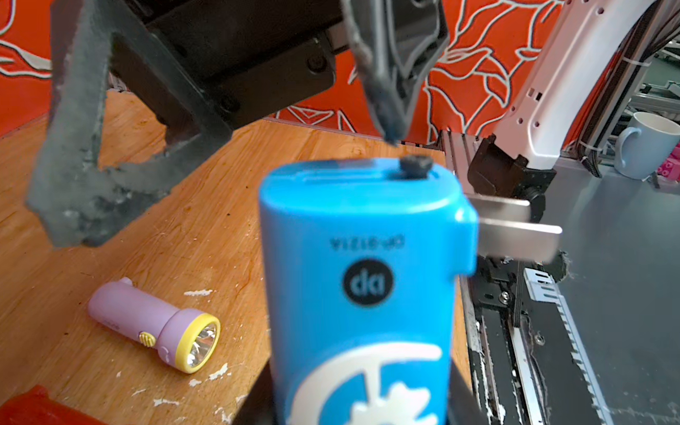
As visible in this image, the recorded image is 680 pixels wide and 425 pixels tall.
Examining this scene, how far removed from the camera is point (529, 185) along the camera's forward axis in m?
0.39

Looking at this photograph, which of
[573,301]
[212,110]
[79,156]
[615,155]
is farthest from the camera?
[615,155]

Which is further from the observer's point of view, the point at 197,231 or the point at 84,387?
the point at 197,231

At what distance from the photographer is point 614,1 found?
28.0 cm

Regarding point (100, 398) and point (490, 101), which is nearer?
point (100, 398)

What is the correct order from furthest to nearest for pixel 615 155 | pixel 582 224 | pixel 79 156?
pixel 615 155 → pixel 582 224 → pixel 79 156

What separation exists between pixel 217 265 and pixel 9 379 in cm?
18.3

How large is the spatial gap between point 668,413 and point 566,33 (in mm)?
359

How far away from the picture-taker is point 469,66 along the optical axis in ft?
2.12

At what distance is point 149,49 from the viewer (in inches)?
4.69

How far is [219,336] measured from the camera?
37.1cm

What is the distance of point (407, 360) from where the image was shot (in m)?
0.06

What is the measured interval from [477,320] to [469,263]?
15.19 inches

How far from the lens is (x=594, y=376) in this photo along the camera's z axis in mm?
366

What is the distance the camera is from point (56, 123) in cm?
8.7

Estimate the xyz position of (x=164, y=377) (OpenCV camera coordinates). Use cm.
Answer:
(-15.4, 13.4, 34.1)

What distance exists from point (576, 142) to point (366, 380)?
789 mm

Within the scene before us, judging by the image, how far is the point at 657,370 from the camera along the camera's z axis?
0.38m

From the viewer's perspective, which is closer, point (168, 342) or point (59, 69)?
point (59, 69)

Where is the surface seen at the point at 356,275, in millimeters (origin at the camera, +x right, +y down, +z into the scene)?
(3, 9, 59)

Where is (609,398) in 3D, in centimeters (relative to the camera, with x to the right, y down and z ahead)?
(26.4, 16.8, 35.1)

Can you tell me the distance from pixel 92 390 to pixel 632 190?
2.711ft

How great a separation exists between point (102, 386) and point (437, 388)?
36.2 cm
